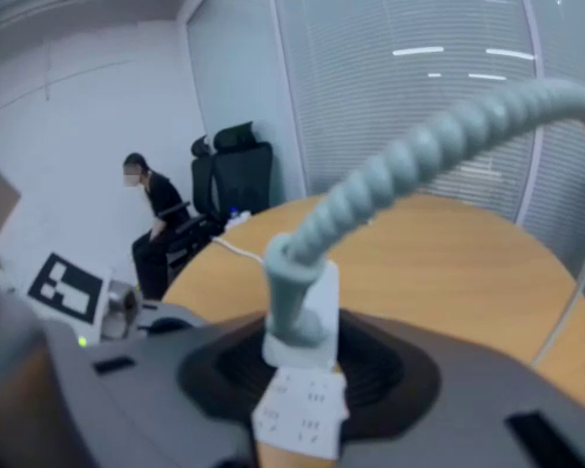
**Question:** Depth of the spot at (x=216, y=312) from the viewer (centimetres)? Roughly is fine.
**Answer:** ~31 centimetres

**Question:** Depth of the spot at (x=195, y=106) from the viewer (centimetres)? Roughly is fine.
**Answer:** ~139 centimetres

**Question:** Depth of the spot at (x=391, y=308) from the viewer (centimetres)? Roughly is fine.
**Answer:** ~25 centimetres

**Question:** Depth of the spot at (x=296, y=222) from the viewer (centimetres)? Roughly is fine.
**Answer:** ~57 centimetres

**Question:** Depth of the spot at (x=248, y=263) from the viewer (centimetres)? Roughly is fine.
**Answer:** ~42 centimetres

**Question:** Depth of the spot at (x=175, y=207) from the viewer (centimetres)? Roughly is fine.
**Answer:** ~114 centimetres

**Question:** Tell me if the spot at (x=202, y=181) is beyond 300 centimetres from the camera. Yes or no?
**Answer:** no

